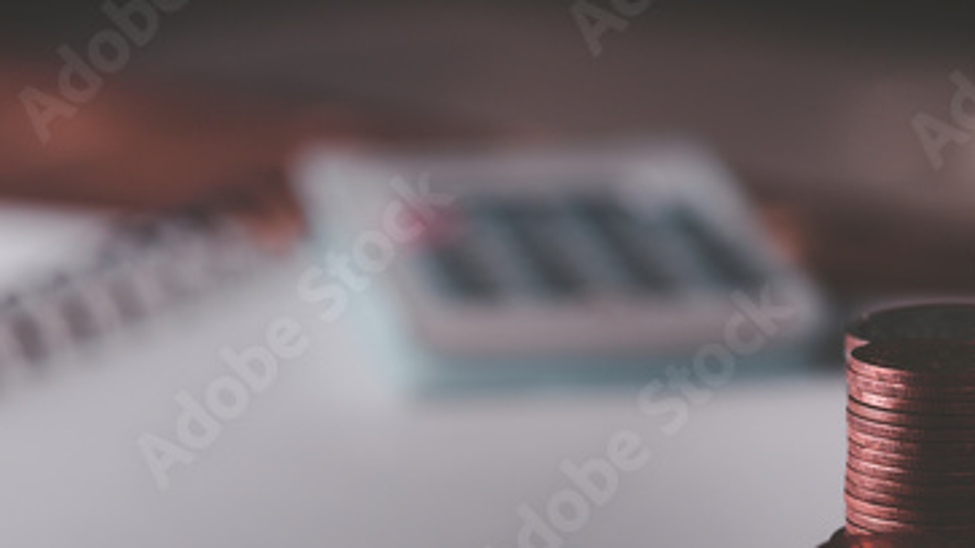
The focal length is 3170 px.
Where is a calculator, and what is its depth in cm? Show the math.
Pixel: (554, 264)
Edges: (312, 226), (817, 291)
Size in the image = sqrt((817 - 312)**2 + (291 - 226)**2) = 509 px
Real size ~ 9.8 cm
Depth = focal length * real size / size in the image = 3170 * 9.8 / 509 = 61.0 cm
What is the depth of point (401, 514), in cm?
49.7
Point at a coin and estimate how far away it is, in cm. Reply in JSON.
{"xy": [952, 326], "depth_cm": 40.5}
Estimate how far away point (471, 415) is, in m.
0.562
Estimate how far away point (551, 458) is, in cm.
53.3
